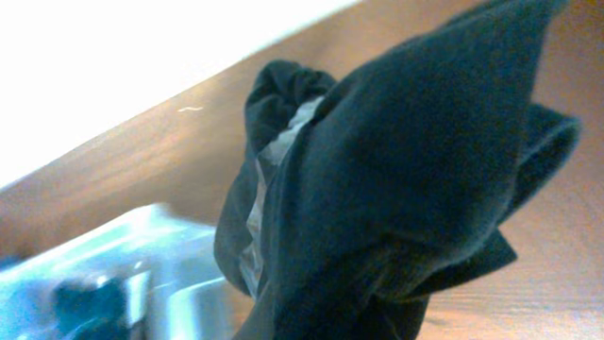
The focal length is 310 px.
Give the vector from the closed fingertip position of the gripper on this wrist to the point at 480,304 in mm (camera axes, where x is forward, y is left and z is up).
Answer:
(181, -166, -89)

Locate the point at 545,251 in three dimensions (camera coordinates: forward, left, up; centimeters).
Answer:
(26.1, -21.3, -7.1)

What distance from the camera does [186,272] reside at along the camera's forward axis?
1.192 ft

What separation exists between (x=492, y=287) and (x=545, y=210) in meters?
0.08

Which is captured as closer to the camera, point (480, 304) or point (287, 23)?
point (480, 304)

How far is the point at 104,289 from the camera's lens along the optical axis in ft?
1.68

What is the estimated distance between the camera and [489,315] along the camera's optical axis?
0.892 feet

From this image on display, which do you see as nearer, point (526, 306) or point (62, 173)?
point (526, 306)

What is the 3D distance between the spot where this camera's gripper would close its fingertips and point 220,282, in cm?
34.7

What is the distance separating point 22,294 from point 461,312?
0.62 metres

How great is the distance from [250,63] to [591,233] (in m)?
0.43

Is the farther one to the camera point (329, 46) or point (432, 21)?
point (329, 46)

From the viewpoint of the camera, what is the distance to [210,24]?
44.1 centimetres

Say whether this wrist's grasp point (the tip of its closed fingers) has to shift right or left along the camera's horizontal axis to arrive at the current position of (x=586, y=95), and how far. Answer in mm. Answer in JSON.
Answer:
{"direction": "right", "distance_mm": 253}

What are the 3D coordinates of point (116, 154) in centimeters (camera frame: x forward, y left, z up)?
(58.1, 34.9, 2.8)

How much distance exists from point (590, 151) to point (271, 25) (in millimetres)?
401

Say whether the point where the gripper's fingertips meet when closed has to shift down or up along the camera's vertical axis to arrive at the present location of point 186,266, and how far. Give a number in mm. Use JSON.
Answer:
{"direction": "down", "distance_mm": 83}

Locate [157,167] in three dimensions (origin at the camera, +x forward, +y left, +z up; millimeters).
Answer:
(520, 242, 2)

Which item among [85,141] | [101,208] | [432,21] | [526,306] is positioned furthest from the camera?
[85,141]

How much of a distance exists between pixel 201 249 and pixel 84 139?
0.45m

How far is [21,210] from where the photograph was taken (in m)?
0.73

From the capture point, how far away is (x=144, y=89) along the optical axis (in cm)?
54.3

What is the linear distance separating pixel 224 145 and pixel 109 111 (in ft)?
0.96

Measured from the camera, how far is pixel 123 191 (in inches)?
21.73

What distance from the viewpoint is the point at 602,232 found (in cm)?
24.7

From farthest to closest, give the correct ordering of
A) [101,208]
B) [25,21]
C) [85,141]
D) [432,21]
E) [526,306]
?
[85,141], [101,208], [25,21], [432,21], [526,306]

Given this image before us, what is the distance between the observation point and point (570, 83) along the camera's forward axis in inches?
10.76
